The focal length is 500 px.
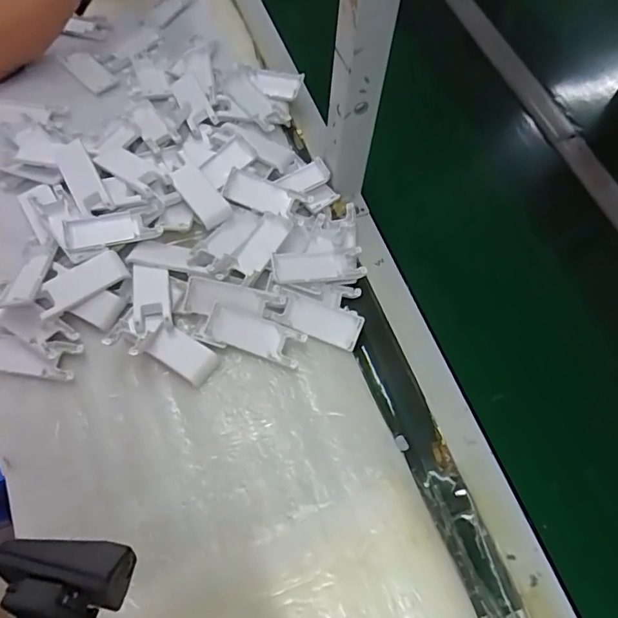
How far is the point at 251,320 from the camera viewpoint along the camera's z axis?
21.55 inches

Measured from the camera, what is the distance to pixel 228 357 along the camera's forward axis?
21.08 inches

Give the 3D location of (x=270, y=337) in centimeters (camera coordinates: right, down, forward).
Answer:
(-4.1, 3.0, 54.2)

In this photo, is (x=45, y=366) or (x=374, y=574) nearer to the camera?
(x=374, y=574)

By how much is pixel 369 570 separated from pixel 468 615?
0.09 m

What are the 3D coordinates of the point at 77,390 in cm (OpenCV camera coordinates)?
(-23.3, 8.2, 50.6)

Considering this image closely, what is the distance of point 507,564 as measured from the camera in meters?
0.47

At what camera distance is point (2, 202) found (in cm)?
59.4

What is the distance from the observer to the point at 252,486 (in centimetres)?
48.3

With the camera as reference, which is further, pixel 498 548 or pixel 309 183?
pixel 309 183

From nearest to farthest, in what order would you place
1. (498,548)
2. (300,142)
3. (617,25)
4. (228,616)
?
(228,616)
(498,548)
(300,142)
(617,25)

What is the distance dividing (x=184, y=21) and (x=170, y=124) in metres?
0.23

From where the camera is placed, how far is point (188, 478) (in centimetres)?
48.2

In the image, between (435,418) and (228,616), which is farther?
(435,418)

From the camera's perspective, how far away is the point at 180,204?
23.67 inches

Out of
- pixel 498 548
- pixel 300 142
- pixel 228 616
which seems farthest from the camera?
pixel 300 142

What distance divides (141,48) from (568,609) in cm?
86.1

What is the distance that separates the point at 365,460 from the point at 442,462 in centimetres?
7.9

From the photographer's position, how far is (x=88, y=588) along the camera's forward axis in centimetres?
25.9

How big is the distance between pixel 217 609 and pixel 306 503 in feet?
0.38

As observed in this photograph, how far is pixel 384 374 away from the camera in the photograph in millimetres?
551

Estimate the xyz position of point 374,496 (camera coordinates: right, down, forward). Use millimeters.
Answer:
(62, 177, 476)

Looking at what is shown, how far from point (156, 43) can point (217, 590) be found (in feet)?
2.39
